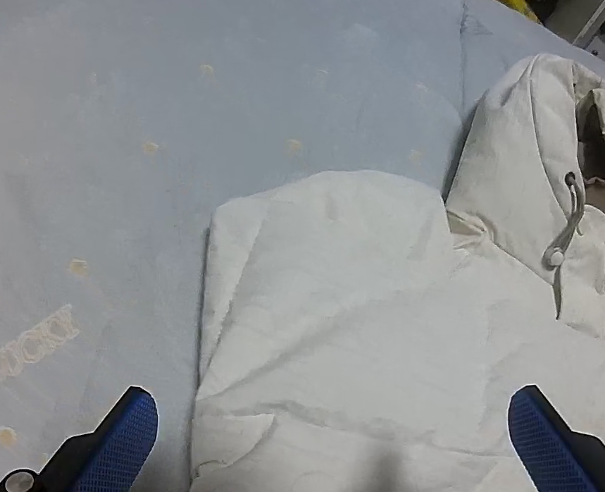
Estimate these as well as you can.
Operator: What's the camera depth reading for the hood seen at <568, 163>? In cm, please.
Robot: Approx. 30.1 centimeters.
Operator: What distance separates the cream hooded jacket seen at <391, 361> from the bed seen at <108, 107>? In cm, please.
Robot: Approx. 30.3 centimeters.
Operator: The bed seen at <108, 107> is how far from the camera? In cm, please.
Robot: Approx. 33.5 centimeters.
